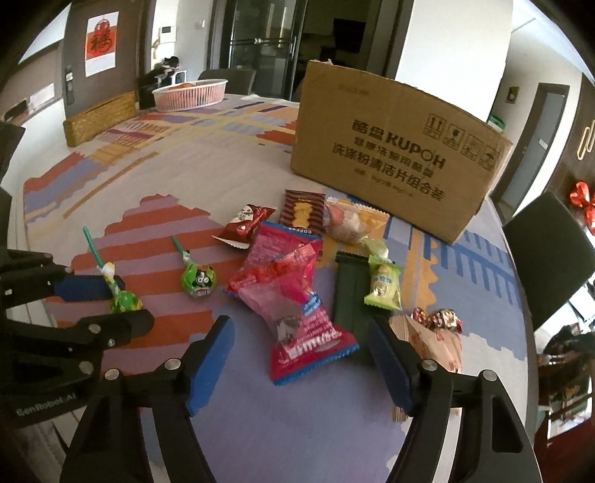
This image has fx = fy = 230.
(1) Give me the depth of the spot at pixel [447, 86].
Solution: 82.7 cm
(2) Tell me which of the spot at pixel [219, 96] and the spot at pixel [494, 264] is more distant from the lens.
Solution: the spot at pixel [219, 96]
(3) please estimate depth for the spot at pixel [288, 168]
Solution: 29.9 cm
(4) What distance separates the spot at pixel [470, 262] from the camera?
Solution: 22.8 cm
